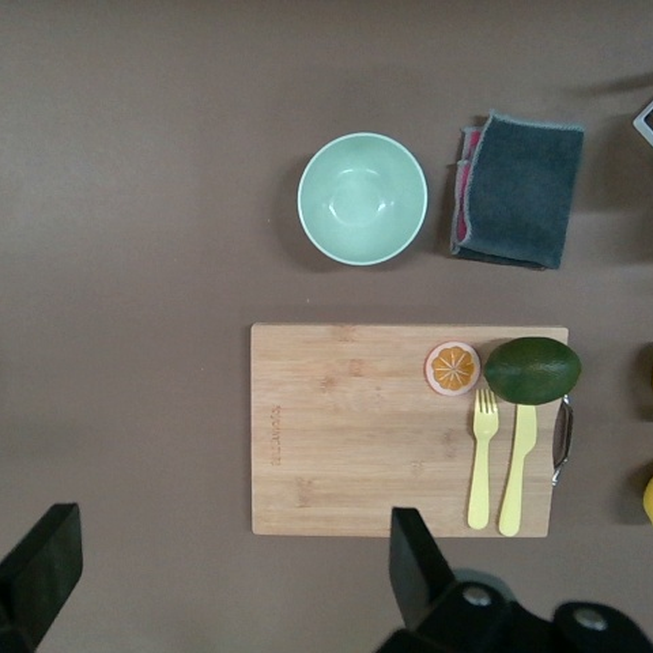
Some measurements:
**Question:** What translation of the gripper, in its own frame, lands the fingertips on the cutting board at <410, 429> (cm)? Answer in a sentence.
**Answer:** It's 15.9 centimeters right, 9.4 centimeters down and 39.1 centimeters forward in the gripper's frame.

